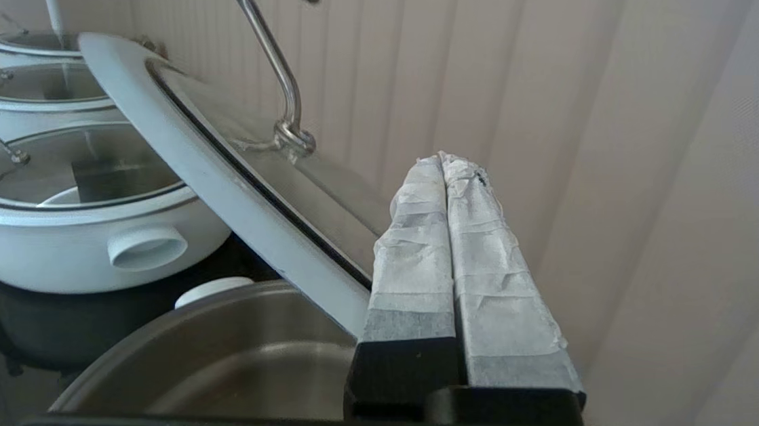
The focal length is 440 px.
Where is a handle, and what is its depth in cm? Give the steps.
Position in the image: (148, 247)
Opposite edges: (145, 226), (150, 270)
Size in pixels = √((150 - 145)² + (270 - 226)²) = 44 px
Actual size ≈ 4.9 cm
Depth = focal length · actual size / size in pixels = 440 · 4.9 / 44 = 49.0 cm
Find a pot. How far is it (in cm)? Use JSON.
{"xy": [94, 225], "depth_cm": 45.9}
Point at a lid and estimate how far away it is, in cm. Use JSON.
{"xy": [94, 167], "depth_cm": 62.4}
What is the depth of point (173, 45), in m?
1.021
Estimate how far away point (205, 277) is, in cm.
55.0
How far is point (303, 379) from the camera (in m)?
0.409
